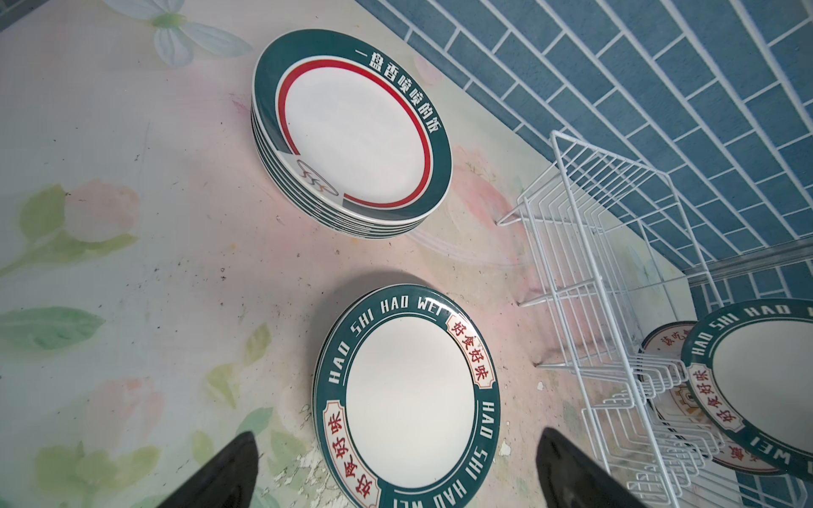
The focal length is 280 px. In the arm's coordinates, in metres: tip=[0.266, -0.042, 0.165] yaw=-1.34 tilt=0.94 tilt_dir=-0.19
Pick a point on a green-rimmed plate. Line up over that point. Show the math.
Green-rimmed plate: at (405, 382)
Spot straight below the gripper: (293, 416)
Gap right in the picture ≈ 0.099 m
Gap up in the picture ≈ 0.024 m
Picture right, in the arm's axes = (cos(yaw), sin(yaw)) = (cos(-1.34), sin(-1.34)) = (0.229, -0.973)
Picture up, in the arm's axes = (-sin(yaw), cos(yaw)) = (0.973, 0.229)
Move = gap right × picture right + gap up × picture up = 0.099 × (0.229, -0.973) + 0.024 × (0.973, 0.229) = (0.046, -0.091) m
Goal = tip + move = (0.266, -0.042) + (0.046, -0.091) = (0.312, -0.133) m
Distance to move = √(0.046² + (-0.091)²) = 0.102 m
Lined up to begin with (within 0.02 m)? 0.102 ≥ 0.02, so no
